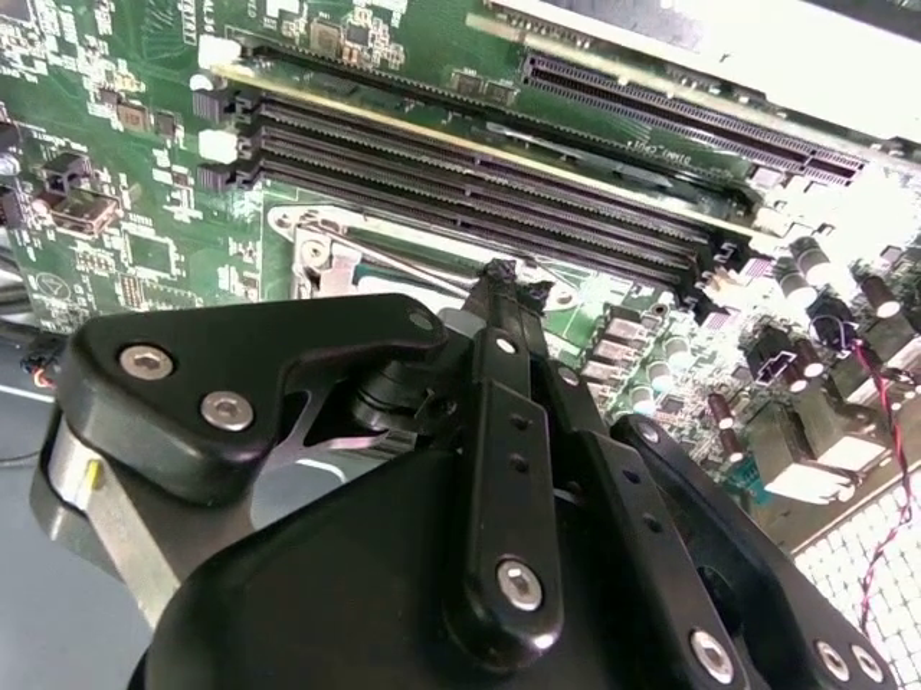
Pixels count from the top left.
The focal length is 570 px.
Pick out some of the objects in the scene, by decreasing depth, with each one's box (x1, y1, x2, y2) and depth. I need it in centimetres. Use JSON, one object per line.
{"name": "cylindrical capacitor", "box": [720, 428, 745, 463], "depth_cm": 21.9}
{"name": "cylindrical capacitor", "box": [630, 385, 656, 417], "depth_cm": 20.9}
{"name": "cylindrical capacitor", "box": [707, 392, 734, 430], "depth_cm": 20.9}
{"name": "cylindrical capacitor", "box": [648, 361, 673, 392], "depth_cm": 20.0}
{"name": "cylindrical capacitor", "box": [663, 336, 692, 371], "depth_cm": 19.2}
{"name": "cylindrical capacitor", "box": [781, 361, 807, 394], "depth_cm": 19.0}
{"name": "cylindrical capacitor", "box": [793, 338, 825, 380], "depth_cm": 18.5}
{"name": "red and black wire", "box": [852, 339, 914, 635], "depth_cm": 17.7}
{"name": "black RAM slot", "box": [232, 154, 694, 298], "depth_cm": 17.2}
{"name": "cylindrical capacitor", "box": [774, 257, 817, 310], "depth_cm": 17.1}
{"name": "cylindrical capacitor", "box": [859, 275, 901, 319], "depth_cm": 17.0}
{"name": "green computer motherboard", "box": [0, 0, 921, 464], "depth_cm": 17.0}
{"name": "black RAM slot", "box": [243, 124, 712, 270], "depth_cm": 16.5}
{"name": "cylindrical capacitor", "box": [794, 239, 835, 286], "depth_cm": 16.4}
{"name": "black RAM slot", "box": [253, 98, 725, 246], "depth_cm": 15.4}
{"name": "black expansion slot", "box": [245, 37, 751, 207], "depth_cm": 14.5}
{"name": "black expansion slot", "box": [522, 53, 865, 185], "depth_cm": 14.2}

